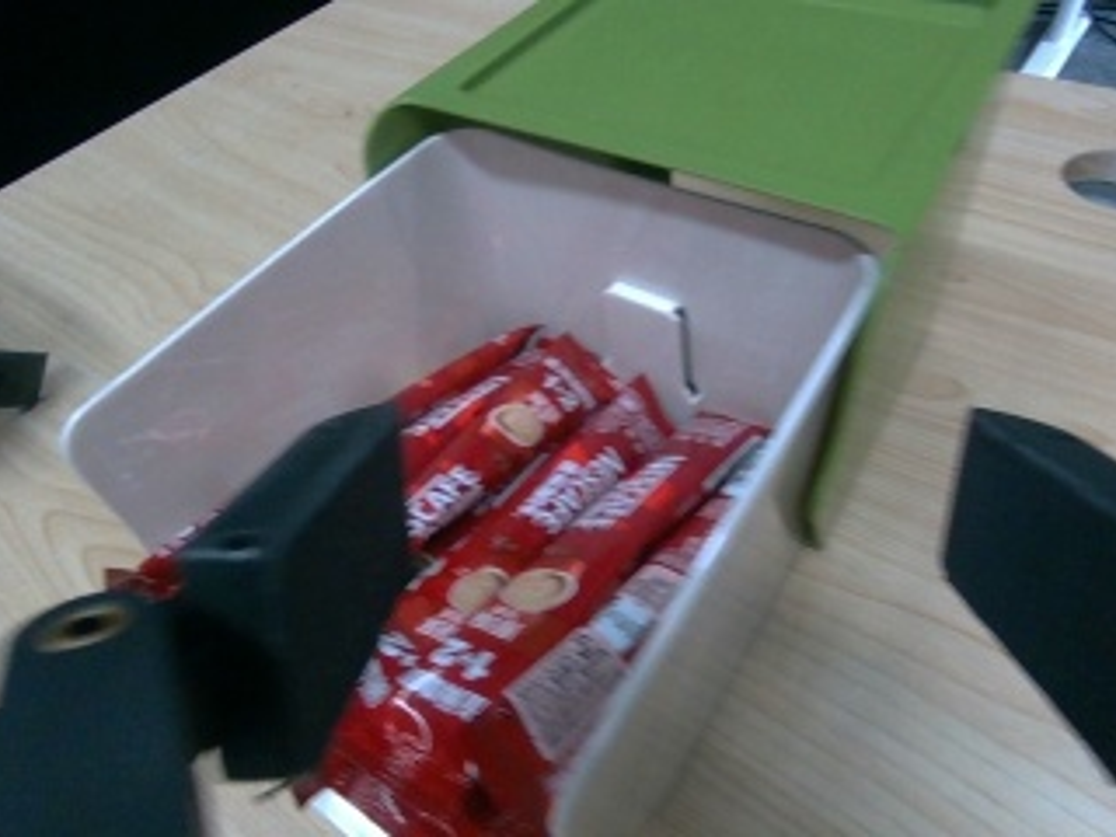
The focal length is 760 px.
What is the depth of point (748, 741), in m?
0.214
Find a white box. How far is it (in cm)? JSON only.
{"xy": [483, 242], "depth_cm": 23.7}
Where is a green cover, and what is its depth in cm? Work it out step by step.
Pixel: (800, 99)
Edges: (374, 129), (967, 129)
Span in pixels = 967 - 374 = 593 px
Physical span ~ 14.9 cm
Depth = focal length * physical span / span in pixels = 760 * 14.9 / 593 = 19.1 cm
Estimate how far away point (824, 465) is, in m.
0.180
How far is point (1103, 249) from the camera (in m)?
0.329
